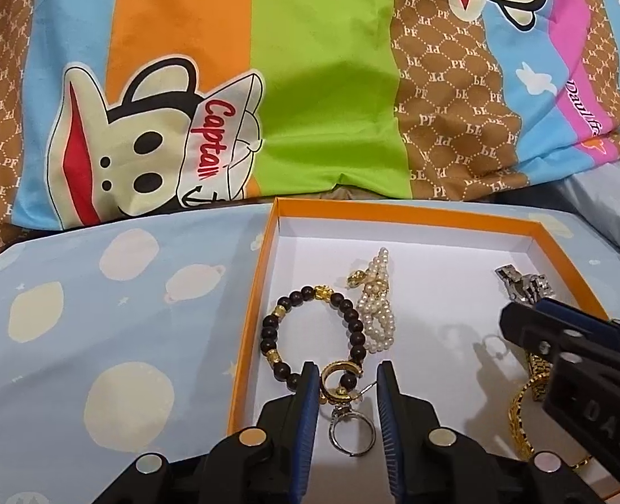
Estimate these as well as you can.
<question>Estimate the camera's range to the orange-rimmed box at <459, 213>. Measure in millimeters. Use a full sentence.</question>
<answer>In this image, the depth of the orange-rimmed box at <459, 213> is roughly 235 millimeters.</answer>
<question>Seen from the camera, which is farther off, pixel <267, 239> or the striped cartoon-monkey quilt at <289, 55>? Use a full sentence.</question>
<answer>Looking at pixel <267, 239> and the striped cartoon-monkey quilt at <289, 55>, the one further back is the striped cartoon-monkey quilt at <289, 55>.</answer>
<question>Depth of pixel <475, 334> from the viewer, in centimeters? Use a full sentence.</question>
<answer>The distance between the lens and pixel <475, 334> is 18.1 centimeters.</answer>
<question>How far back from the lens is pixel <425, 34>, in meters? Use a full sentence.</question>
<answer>Pixel <425, 34> is at a depth of 0.323 meters.</answer>
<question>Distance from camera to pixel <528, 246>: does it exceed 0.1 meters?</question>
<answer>yes</answer>
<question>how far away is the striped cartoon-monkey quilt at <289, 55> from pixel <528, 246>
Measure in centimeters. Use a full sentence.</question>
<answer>Measured point to point, pixel <528, 246> and the striped cartoon-monkey quilt at <289, 55> are 26.7 centimeters apart.</answer>
